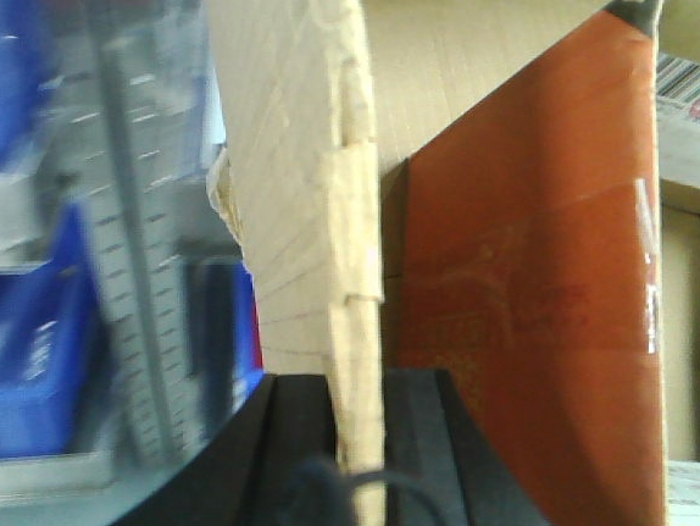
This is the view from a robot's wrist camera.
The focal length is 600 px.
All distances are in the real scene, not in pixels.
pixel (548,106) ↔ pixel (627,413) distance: 8 cm
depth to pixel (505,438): 18 cm
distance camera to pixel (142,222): 72 cm
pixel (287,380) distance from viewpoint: 10 cm
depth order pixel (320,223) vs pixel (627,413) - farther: pixel (627,413)
